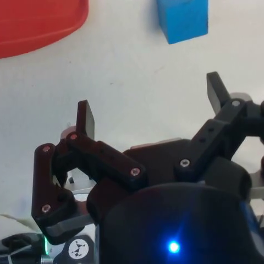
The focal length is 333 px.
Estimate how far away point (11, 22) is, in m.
0.41
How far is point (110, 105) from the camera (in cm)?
53.6
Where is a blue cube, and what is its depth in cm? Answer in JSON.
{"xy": [182, 19], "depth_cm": 38.6}
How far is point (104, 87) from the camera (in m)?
0.51
